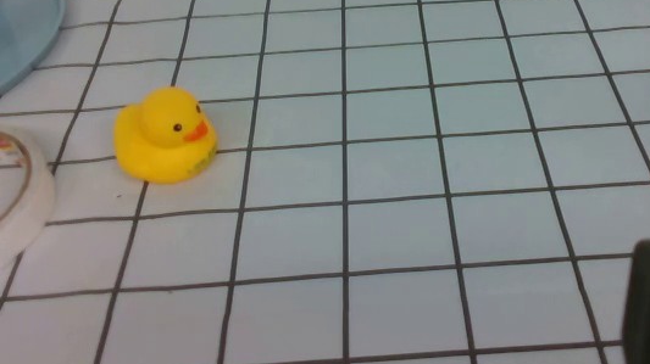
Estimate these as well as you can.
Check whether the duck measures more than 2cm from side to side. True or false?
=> true
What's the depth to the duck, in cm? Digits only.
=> 31.7
